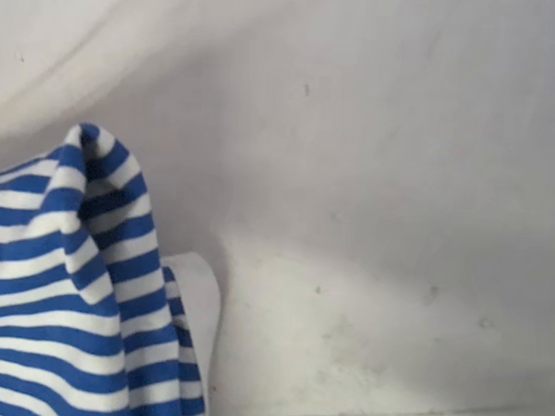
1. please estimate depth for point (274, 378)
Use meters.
About 0.141 m from the camera.
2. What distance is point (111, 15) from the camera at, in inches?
Depth: 6.6 in.
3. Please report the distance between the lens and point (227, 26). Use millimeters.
Estimated at 152 mm.
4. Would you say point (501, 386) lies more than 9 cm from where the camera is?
yes
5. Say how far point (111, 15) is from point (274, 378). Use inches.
That's roughly 4.7 in.
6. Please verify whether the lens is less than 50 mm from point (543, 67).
no
